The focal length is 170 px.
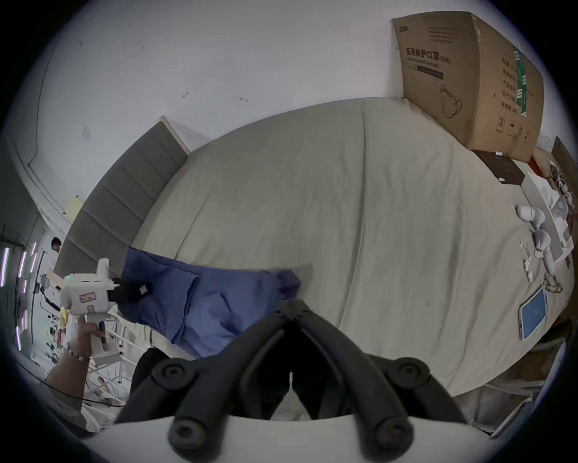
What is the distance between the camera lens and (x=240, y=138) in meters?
0.806

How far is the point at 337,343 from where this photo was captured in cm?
6.1

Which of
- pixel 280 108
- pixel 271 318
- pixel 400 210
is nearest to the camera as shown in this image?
pixel 271 318

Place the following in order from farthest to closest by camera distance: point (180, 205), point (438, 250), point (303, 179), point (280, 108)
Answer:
point (280, 108) > point (180, 205) > point (303, 179) > point (438, 250)

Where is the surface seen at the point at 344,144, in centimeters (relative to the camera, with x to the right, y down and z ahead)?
(17.3, -26.9, 46.8)

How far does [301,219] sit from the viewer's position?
1.179 ft

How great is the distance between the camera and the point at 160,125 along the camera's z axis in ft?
2.664

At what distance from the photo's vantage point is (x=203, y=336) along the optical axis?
10.28 inches

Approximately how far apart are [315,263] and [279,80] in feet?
3.228

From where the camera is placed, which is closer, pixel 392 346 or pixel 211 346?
pixel 392 346

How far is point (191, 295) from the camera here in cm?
32.9

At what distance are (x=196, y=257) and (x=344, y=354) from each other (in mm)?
441

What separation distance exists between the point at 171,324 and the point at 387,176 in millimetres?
611

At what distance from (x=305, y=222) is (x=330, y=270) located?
0.390ft

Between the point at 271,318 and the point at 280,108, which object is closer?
the point at 271,318

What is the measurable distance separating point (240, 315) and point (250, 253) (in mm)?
130

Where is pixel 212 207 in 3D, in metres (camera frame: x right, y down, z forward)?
(-0.240, -0.076, 0.502)

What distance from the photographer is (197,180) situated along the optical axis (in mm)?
684

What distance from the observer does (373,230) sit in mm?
292

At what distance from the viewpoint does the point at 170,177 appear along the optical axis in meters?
0.920

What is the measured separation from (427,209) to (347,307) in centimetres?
25.1

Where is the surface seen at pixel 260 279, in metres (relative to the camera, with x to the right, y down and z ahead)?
(-0.052, 0.087, 0.300)
